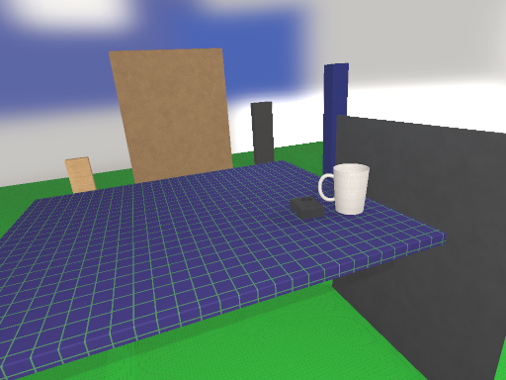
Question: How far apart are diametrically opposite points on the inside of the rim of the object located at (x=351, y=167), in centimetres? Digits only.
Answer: 8.7

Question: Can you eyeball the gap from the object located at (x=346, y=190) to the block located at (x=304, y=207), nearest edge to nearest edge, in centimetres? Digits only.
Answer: 1.5

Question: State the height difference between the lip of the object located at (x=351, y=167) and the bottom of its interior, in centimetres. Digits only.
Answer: 11.4

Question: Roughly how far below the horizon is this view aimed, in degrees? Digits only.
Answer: 19

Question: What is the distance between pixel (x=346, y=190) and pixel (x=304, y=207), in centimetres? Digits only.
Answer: 11.5

